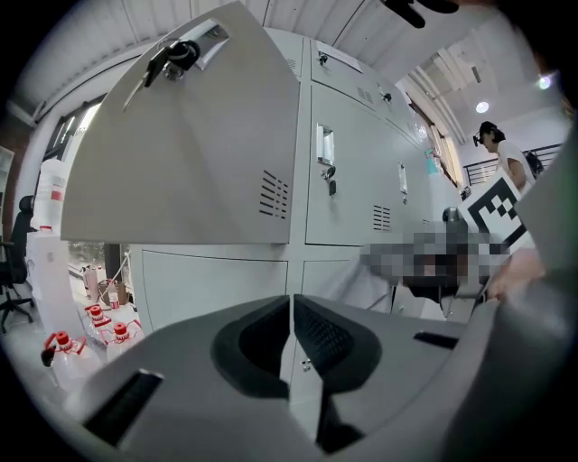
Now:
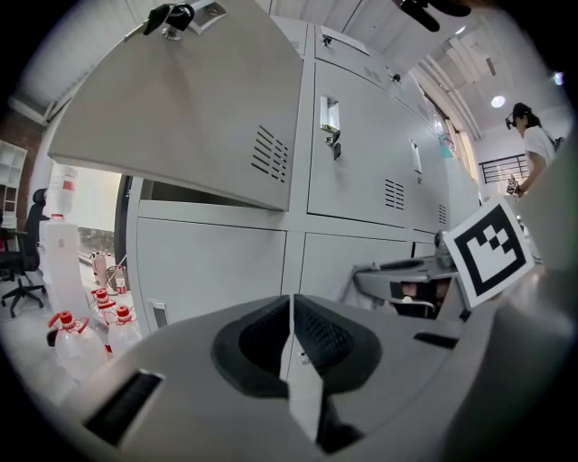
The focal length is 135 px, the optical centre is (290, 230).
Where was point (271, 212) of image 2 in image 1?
[274, 246]
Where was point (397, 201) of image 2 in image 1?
[384, 224]
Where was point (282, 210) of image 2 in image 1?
[283, 243]
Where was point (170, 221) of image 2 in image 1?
[176, 255]
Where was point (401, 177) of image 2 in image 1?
[388, 201]
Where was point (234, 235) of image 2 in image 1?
[240, 267]
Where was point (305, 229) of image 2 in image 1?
[304, 258]
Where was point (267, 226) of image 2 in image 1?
[270, 257]
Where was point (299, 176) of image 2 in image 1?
[297, 210]
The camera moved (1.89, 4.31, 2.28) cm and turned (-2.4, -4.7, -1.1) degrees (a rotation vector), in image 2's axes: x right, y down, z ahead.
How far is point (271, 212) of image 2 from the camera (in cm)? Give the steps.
Match in image 1: (274, 246)
Lens distortion: small
Without the rotation = (274, 246) rotated by (2.4, 4.7, 1.1) degrees = (285, 240)
Disparity in y = 240 − 212 = 28 px
Pixels from centre = 240 − 230 = 10 px
Depth = (focal length × move down − pixels from centre × move ahead) ÷ disparity = (135 × 4.31 − 10 × 2.28) ÷ 28 = (581.85 − 22.8) ÷ 28 = 559.05 ÷ 28 = 20.0 cm
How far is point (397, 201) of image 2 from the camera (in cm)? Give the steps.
Match in image 1: (384, 224)
Lens distortion: too large to triangulate
Depth ≈ 26.0 cm
